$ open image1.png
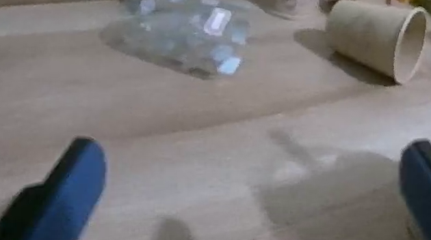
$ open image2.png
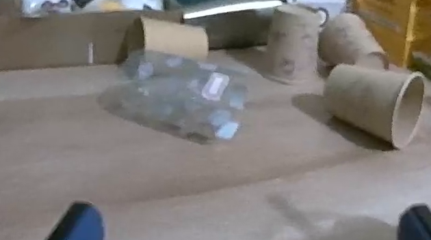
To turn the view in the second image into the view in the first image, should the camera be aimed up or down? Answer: down
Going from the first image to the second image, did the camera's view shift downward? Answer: no
